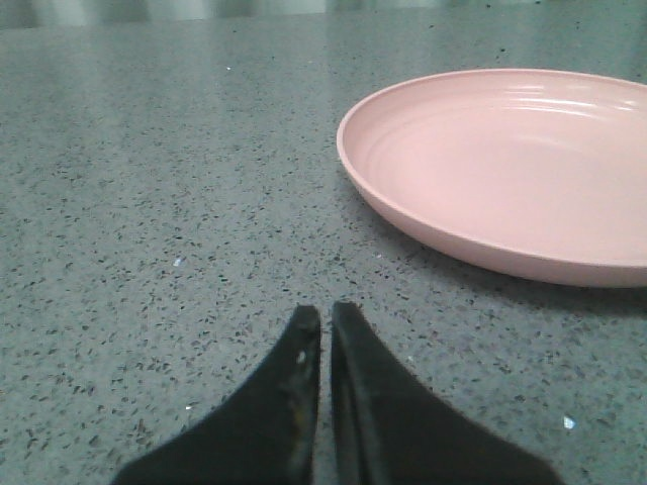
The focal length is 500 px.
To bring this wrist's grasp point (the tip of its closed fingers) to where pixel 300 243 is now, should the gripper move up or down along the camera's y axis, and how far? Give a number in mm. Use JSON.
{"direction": "up", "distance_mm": 24}

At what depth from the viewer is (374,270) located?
0.208 metres

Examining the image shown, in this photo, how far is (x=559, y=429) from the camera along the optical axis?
0.482 ft

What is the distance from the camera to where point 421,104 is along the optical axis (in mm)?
312

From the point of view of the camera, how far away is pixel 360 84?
40.0 cm

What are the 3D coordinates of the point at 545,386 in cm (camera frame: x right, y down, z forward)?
(7.0, 5.2, 15.9)

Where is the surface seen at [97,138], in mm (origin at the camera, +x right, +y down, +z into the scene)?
(-145, -54, 322)

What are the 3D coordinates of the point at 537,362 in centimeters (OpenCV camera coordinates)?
(7.1, 4.7, 16.7)

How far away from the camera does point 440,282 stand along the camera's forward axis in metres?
0.201

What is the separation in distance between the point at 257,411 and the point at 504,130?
0.904 feet

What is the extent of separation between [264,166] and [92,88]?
20.6cm

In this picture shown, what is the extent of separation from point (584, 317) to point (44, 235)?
0.232 m

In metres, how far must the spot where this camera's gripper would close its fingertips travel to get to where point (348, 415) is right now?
0.035

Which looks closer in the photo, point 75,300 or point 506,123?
point 75,300

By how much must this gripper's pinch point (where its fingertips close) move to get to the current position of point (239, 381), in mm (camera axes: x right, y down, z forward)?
(-27, 19, 47)

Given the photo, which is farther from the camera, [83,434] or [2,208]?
[2,208]

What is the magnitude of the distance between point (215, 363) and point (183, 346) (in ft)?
0.049

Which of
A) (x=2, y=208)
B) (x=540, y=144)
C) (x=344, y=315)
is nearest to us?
(x=344, y=315)

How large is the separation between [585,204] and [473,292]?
0.086m

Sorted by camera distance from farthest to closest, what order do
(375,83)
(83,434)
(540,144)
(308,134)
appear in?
(375,83) > (308,134) > (540,144) > (83,434)

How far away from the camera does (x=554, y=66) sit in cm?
42.5

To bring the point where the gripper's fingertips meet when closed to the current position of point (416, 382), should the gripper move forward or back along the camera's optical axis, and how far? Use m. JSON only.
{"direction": "back", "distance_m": 0.037}

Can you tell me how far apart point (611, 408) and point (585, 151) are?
0.172 metres

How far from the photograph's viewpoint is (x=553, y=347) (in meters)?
0.172

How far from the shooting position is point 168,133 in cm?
32.8

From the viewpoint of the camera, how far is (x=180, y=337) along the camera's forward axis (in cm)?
17.9

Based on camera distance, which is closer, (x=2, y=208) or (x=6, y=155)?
(x=2, y=208)
